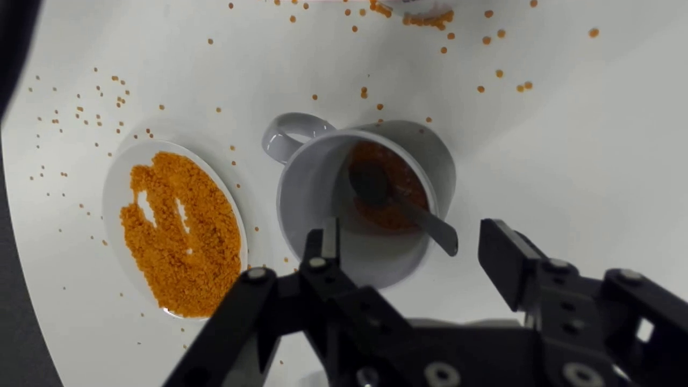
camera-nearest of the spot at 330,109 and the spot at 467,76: The spot at 467,76.
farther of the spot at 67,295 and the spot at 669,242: The spot at 67,295.
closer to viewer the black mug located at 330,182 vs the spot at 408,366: The spot at 408,366.
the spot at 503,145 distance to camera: 245 mm.
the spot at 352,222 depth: 268 mm.
